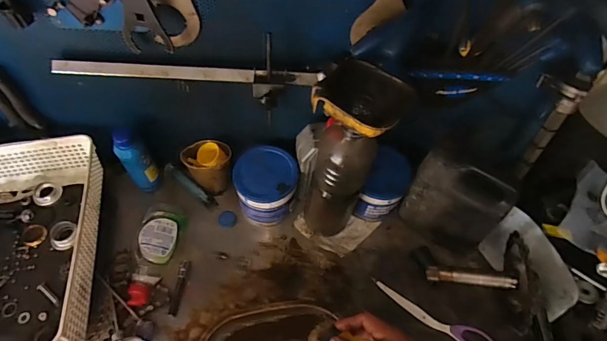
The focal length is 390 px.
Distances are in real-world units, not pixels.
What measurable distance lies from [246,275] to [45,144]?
388 millimetres

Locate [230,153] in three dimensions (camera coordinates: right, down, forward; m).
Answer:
(-0.126, -0.030, 0.654)

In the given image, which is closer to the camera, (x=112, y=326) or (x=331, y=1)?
(x=331, y=1)

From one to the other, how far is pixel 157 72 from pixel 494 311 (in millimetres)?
596

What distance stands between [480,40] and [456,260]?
365 millimetres

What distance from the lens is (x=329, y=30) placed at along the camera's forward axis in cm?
48.6

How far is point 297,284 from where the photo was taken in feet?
2.071

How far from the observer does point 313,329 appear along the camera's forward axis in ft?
1.853

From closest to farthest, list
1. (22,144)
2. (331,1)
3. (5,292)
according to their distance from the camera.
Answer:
(331,1)
(5,292)
(22,144)

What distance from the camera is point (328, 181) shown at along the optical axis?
21.21 inches

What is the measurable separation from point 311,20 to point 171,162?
0.380 metres

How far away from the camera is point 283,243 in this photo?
66.1 cm

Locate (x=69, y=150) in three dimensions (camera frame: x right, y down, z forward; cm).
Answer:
(-38.9, -3.4, 62.8)

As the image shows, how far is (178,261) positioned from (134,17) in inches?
14.79

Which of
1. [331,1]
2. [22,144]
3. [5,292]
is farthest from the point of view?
[22,144]

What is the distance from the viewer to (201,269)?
62.8cm

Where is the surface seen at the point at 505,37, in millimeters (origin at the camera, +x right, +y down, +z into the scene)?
(223, -148, 433)

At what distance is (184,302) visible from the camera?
23.45 inches

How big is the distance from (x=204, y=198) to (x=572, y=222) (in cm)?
59.4

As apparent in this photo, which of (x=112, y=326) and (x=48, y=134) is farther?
(x=48, y=134)

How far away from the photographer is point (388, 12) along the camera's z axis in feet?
1.483

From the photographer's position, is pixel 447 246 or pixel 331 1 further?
pixel 447 246

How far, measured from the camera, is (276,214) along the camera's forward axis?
2.132 ft
